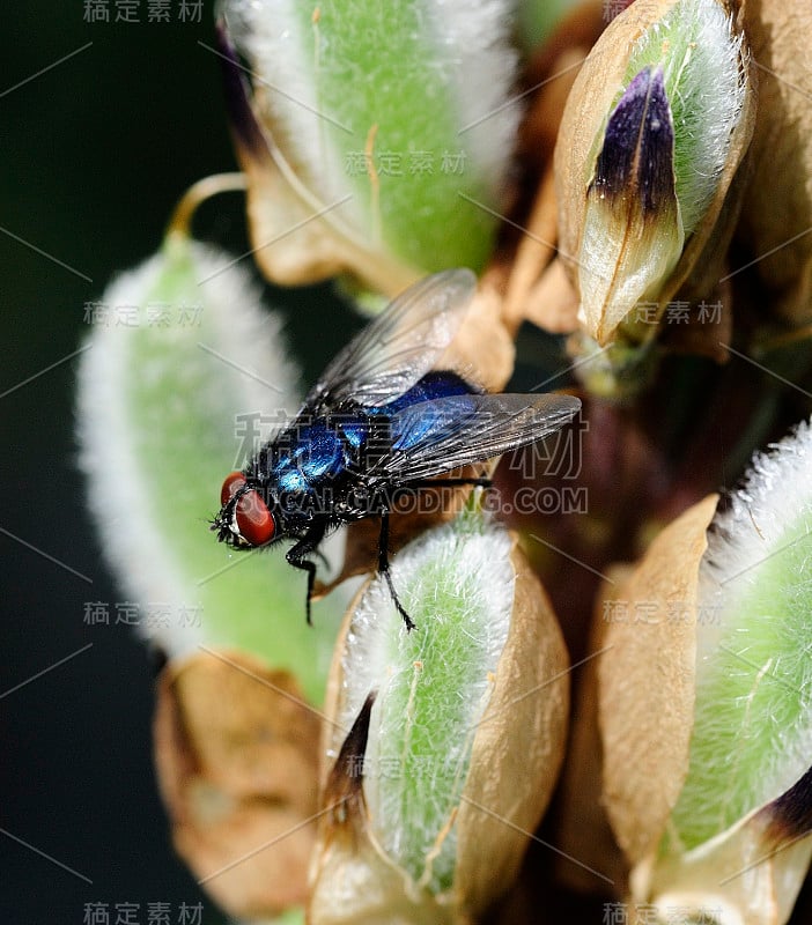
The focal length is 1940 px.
- How far does the papery brown husk at (650, 682) sit from the metallic blue fly at (378, 433)?
- 16 millimetres
- From the camera, how far is the point at (677, 774)?
- 70 millimetres
- For this image, is the metallic blue fly at (378, 433) less than 57 millimetres away from the camera? Reply YES or NO.
- NO
- If I'm looking through this camera, how far away is the point at (149, 422)?
- 82 millimetres
- What is the depth value of the papery brown husk at (650, 682)?
- 72 millimetres
- What is the depth value of the point at (344, 87)?
- 76 millimetres
- In this picture, how far from the camera is the point at (561, 544)?
- 80 millimetres
